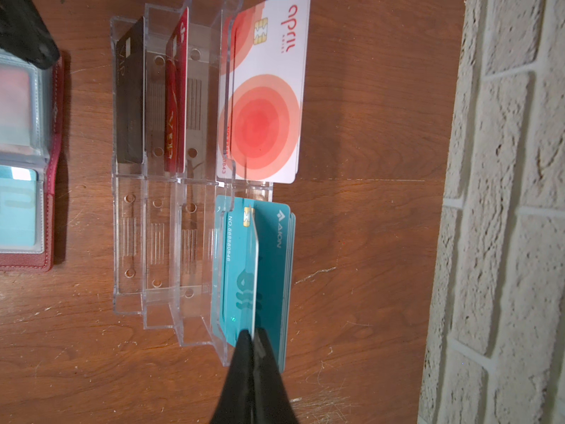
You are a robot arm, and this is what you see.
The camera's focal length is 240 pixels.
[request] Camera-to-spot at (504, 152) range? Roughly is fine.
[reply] 29 centimeters
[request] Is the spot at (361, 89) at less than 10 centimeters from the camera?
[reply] nope
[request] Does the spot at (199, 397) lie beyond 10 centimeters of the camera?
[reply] yep
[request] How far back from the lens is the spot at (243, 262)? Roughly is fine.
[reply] 14 centimeters
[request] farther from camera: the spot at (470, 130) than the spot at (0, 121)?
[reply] yep
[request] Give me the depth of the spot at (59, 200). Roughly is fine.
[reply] 17 centimeters
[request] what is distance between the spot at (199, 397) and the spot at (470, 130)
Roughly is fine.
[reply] 42 centimeters
